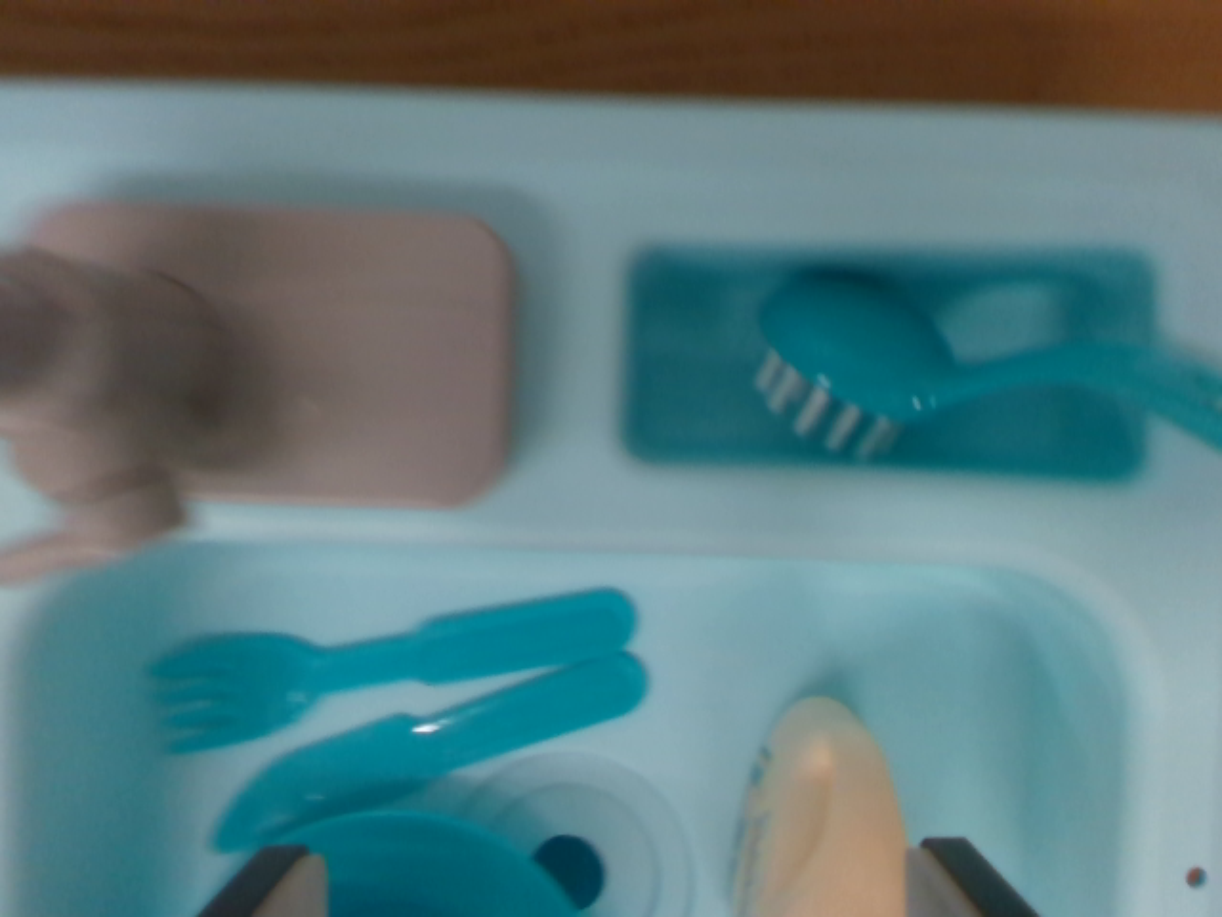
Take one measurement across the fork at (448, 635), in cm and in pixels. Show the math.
Real span ≈ 10.7 cm
Endpoints: (159, 704), (623, 594)
Span in pixels = √((623 - 159)² + (704 - 594)²) = 477 px
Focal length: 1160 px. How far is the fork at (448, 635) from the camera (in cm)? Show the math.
Depth = focal length × real span / span in pixels = 1160 × 10.7 / 477 = 26.0 cm
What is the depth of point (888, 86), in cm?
29.5
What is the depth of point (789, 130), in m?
0.199
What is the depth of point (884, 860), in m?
0.195
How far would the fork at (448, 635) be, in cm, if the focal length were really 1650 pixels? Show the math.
Depth = focal length × real span / span in pixels = 1650 × 10.7 / 477 = 37.0 cm
